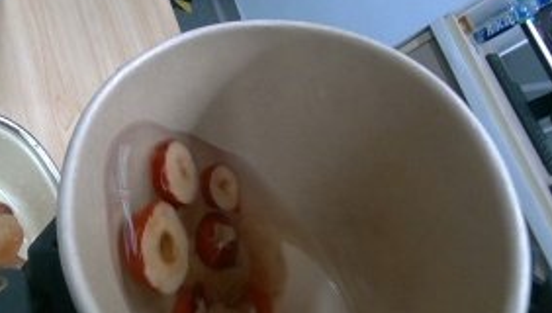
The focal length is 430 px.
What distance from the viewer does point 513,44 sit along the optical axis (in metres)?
1.856

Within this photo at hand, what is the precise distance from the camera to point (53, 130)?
1.090 feet

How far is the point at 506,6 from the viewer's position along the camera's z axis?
1346 millimetres

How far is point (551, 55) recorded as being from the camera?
1.548 metres

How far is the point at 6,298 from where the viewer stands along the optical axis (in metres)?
0.058

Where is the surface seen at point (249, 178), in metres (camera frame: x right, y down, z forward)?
(-0.008, 0.007, 0.126)

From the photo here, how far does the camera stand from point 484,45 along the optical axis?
153.1 centimetres

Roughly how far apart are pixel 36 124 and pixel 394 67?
31.7cm

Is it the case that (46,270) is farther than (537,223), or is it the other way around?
(537,223)

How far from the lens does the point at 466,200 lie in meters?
0.085

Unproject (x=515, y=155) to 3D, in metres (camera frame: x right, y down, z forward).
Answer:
(0.652, -0.001, 1.252)

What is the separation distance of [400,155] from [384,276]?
3.2 centimetres

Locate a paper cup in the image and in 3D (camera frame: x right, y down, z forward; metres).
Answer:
[300,222], at (0.007, 0.020, 0.134)

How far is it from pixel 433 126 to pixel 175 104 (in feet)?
0.178

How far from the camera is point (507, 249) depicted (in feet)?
0.244

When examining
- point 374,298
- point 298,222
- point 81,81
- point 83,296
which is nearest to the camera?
point 83,296

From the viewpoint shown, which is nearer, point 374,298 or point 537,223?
point 374,298

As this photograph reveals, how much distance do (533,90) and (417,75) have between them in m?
2.074

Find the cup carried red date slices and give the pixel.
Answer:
[167,239]
